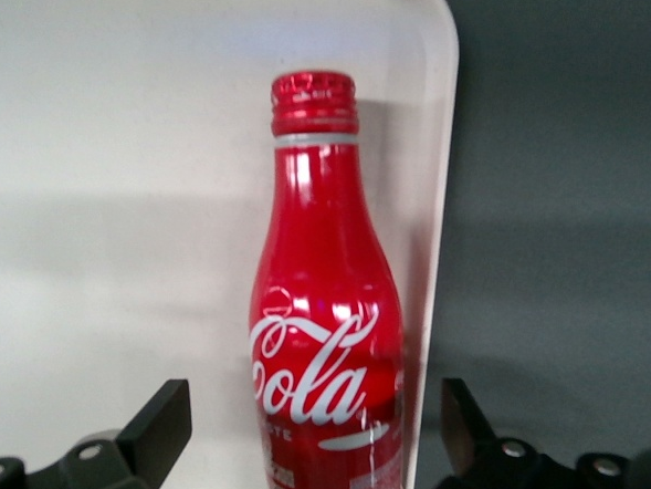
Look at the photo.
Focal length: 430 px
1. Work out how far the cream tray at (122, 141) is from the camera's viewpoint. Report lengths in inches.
7.2 in
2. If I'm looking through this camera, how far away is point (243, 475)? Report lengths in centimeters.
19.9 cm
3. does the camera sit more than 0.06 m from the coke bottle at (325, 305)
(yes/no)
yes
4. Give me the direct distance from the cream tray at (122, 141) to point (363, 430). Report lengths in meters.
0.151 m
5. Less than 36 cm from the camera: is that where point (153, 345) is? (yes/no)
yes
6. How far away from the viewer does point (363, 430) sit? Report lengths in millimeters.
141 mm
